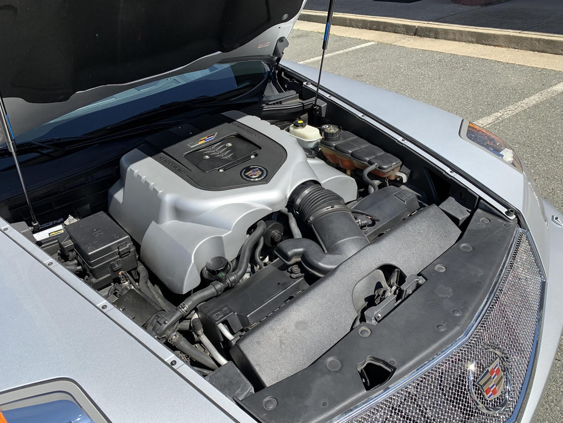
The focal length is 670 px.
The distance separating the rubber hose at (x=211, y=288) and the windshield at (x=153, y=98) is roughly 0.87 m.
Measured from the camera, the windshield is 2.38 m away.
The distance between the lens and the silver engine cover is 1.90 m.
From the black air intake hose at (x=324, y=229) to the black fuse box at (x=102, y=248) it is 0.64 m.
